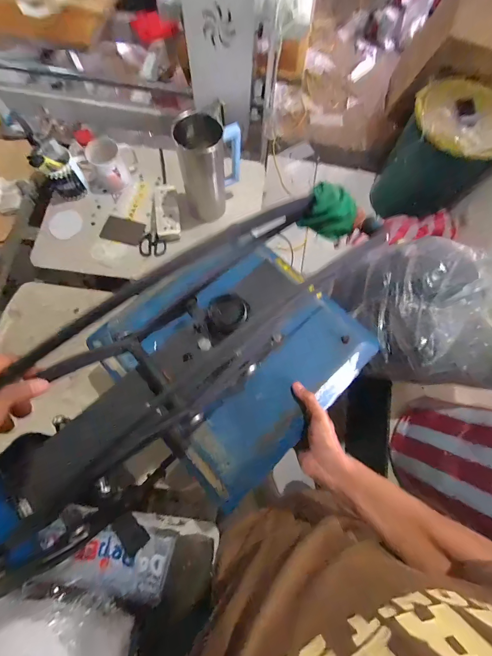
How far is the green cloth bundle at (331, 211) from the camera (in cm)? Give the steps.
Edges: (344, 187), (321, 237)
Real size ≈ 8.7 cm
Size in the image = sqrt((344 - 321)^2 + (237 - 187)^2) = 55 px
Focal length ≈ 290 px
Depth = focal length * real size / size in the image = 290 * 8.7 / 55 = 45.9 cm
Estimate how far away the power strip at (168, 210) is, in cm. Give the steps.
Edges: (164, 184), (169, 242)
Real size ≈ 15.1 cm
Size in the image = sqrt((169 - 164)^2 + (242 - 184)^2) = 58 px
Depth = focal length * real size / size in the image = 290 * 15.1 / 58 = 75.5 cm
